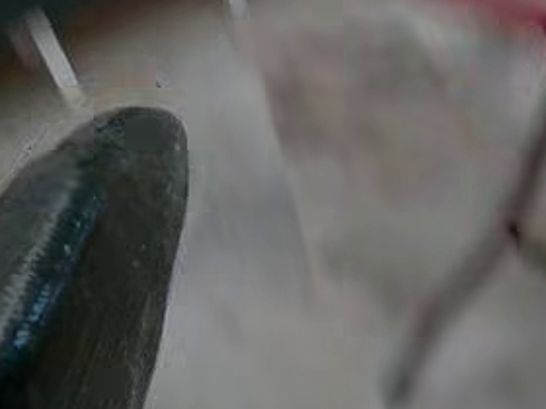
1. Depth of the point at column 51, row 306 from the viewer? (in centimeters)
6.4 centimeters
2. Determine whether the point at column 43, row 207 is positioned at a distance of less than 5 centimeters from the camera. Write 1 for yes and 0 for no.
0
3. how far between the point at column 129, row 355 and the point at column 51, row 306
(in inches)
0.7 inches
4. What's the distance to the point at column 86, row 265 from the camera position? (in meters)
0.068 meters
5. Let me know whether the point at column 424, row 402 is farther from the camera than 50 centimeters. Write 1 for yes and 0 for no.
1
